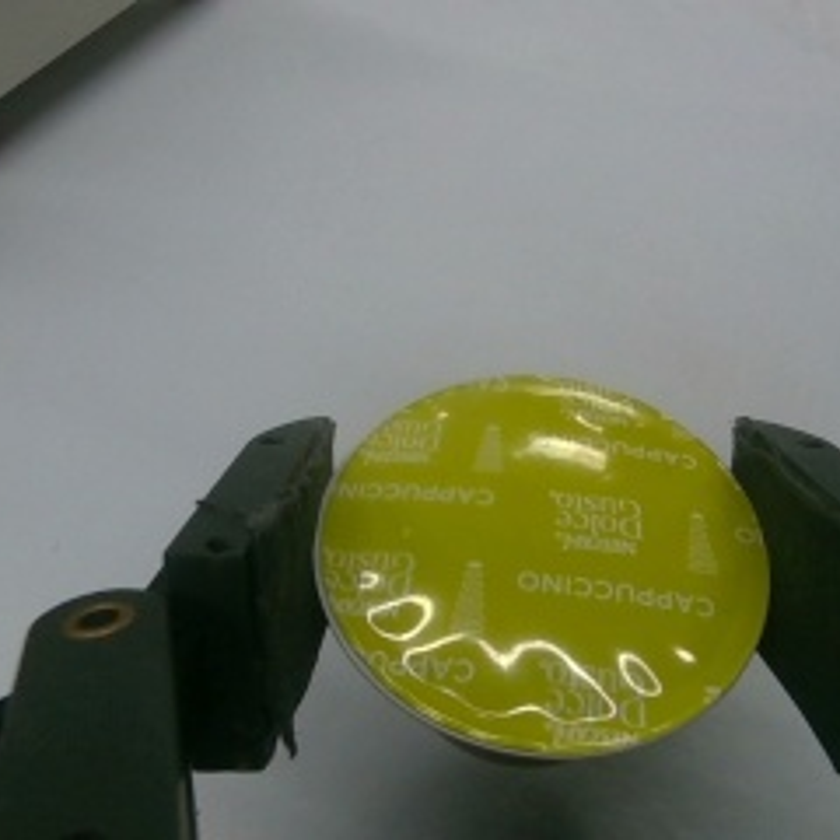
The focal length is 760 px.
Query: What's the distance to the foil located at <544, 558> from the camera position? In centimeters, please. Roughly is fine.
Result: ~8 centimeters
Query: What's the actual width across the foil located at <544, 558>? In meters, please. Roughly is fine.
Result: ~0.05 meters
